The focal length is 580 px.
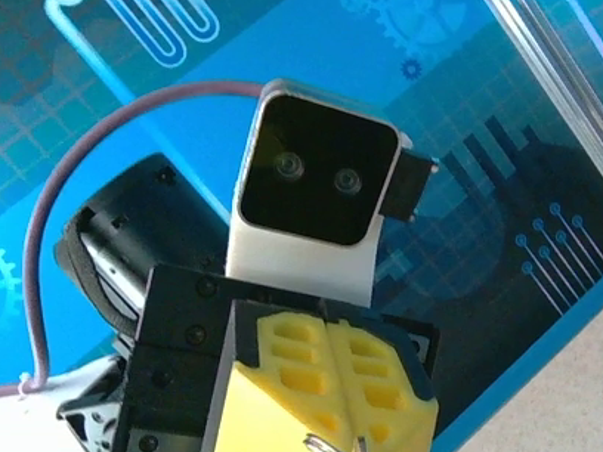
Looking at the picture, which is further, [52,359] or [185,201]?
[52,359]

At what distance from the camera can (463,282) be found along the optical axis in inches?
32.27

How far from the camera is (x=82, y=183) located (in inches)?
29.23

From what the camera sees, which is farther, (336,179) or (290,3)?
(290,3)

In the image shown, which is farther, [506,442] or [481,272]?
[481,272]

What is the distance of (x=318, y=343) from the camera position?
0.14 meters

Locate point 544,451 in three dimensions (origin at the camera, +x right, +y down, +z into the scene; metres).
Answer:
(0.272, 0.253, 0.605)

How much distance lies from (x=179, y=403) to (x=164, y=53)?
65.4cm

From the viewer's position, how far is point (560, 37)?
0.81 metres

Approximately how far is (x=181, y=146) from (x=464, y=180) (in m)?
0.39

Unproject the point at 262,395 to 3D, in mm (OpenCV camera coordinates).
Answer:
(-8, 35, 118)

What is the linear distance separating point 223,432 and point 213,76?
2.282ft

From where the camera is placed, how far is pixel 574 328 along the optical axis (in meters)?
0.79

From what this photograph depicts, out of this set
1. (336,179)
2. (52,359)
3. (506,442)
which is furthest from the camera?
(52,359)

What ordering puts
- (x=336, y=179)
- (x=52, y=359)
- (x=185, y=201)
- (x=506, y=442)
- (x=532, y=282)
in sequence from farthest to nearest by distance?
(x=532, y=282), (x=52, y=359), (x=506, y=442), (x=185, y=201), (x=336, y=179)

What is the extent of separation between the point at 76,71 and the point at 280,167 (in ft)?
2.14

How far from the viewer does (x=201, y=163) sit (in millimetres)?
763

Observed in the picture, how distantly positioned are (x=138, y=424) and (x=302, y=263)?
7.1cm

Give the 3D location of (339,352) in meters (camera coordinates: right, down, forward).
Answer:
(0.010, 0.032, 0.145)

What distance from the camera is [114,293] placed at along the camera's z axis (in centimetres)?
25.3

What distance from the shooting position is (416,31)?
0.81 metres

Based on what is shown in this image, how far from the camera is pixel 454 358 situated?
0.81 m

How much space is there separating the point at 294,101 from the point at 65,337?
0.66 metres
